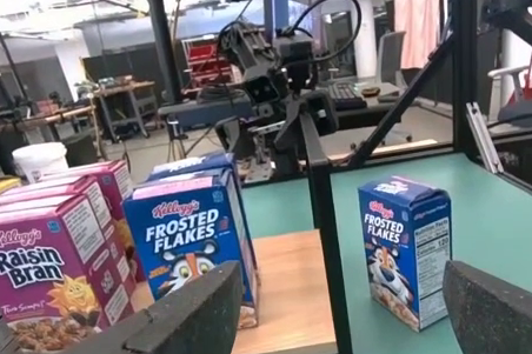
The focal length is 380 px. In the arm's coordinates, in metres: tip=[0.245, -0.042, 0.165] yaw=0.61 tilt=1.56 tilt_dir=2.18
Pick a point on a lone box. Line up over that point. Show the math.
Lone box: at (405, 251)
Where the gripper would land: below the image
Error right in the image ≈ 0.057 m
Error up in the image ≈ 0.192 m
Image right, in the arm's axes = (cos(yaw), sin(yaw)) = (cos(0.61), sin(0.61)) = (0.820, 0.573)
Image up, in the arm's axes = (-sin(yaw), cos(yaw)) = (-0.573, 0.820)
Move = error right * image right + error up * image up = 0.057 * (0.820, 0.573) + 0.192 * (-0.573, 0.820) = (-0.063, 0.190) m
Goal = tip + move = (0.245, -0.042) + (-0.063, 0.190) = (0.182, 0.148) m
Length of the move = sqrt((-0.063)^2 + 0.190^2) = 0.200 m
Lined up before moving (within 0.02 m)? 0.200 >= 0.02, so no
